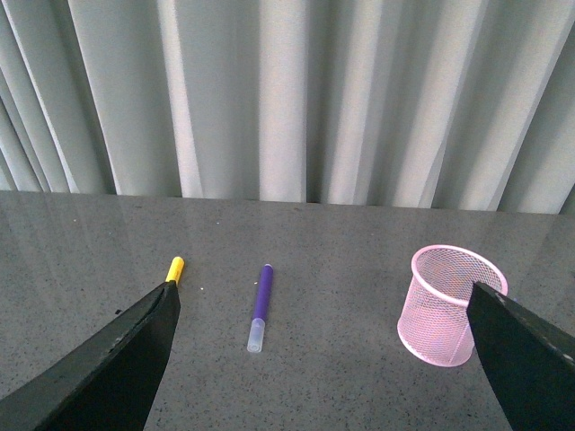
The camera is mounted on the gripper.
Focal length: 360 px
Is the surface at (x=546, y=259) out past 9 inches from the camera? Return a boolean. True
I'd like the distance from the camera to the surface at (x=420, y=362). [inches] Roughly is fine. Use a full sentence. Relative to the camera, the surface at (x=420, y=362) sits at a depth of 15 inches.
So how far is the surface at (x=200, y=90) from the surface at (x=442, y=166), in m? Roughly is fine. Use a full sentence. The segment joining the surface at (x=200, y=90) and the surface at (x=442, y=166) has a length of 0.43 meters.
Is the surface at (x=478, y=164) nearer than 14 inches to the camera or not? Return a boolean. False
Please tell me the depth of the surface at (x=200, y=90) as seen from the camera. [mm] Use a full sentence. Relative to the camera, the surface at (x=200, y=90) sits at a depth of 558 millimeters.
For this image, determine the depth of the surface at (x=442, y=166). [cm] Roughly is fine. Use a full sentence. From the lens, the surface at (x=442, y=166) is about 64 centimeters away.
